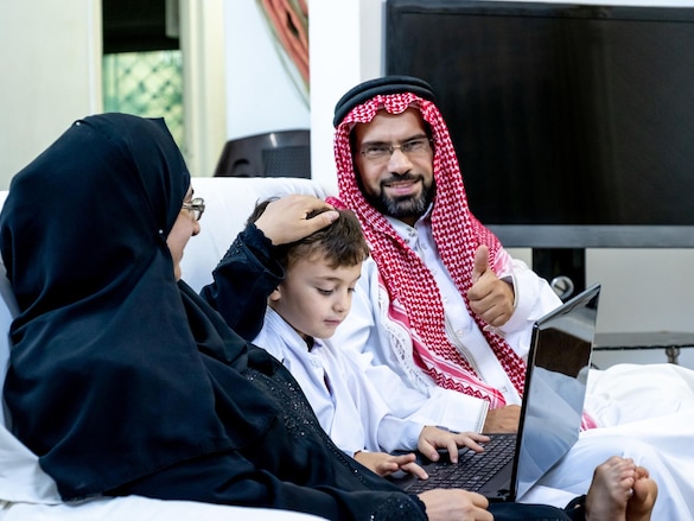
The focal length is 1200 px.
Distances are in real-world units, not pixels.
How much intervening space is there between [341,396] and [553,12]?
231 centimetres

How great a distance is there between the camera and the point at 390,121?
3.06 m

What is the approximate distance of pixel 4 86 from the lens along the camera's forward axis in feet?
25.7

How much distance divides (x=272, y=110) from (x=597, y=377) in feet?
12.3

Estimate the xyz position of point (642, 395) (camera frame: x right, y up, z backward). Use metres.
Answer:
(0.73, -0.33, -2.96)

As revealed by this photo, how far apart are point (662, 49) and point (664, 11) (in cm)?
13

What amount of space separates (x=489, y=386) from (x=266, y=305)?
2.62 feet

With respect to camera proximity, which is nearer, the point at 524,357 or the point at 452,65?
the point at 524,357

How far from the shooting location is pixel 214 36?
7.25 m

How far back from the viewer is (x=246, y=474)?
1.60 meters

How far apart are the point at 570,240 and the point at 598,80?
0.58 metres

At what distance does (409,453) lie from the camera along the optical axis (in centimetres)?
223

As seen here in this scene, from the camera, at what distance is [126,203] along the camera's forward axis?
5.42 feet

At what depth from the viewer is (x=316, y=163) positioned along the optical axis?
13.0 feet

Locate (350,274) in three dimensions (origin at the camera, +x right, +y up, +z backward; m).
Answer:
(0.01, -0.03, -2.24)

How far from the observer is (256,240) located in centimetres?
224

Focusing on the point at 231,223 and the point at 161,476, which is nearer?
the point at 161,476

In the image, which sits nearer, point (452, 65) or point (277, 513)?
point (277, 513)

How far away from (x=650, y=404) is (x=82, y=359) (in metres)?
1.74

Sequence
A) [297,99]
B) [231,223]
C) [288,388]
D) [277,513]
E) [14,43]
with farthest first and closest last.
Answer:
[14,43], [297,99], [231,223], [288,388], [277,513]

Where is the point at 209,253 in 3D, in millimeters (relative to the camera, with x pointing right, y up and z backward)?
(-285, 15, -2481)

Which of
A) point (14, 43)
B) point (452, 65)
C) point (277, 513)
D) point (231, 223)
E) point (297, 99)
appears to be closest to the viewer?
point (277, 513)

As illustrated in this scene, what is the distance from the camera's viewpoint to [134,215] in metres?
1.66
